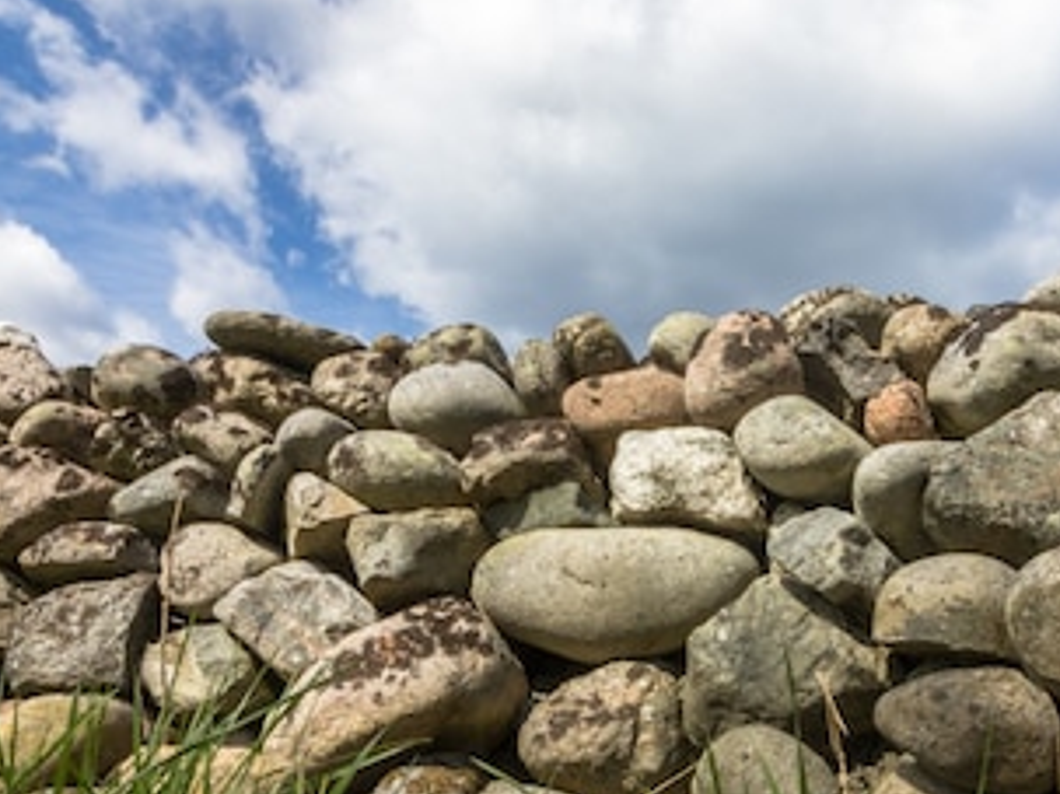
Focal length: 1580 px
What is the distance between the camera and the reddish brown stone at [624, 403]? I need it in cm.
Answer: The reddish brown stone at [624, 403] sits about 220 centimetres away.
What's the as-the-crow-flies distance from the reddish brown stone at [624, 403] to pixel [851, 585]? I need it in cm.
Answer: 45 centimetres
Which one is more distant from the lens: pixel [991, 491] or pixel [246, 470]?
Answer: The more distant is pixel [246, 470].
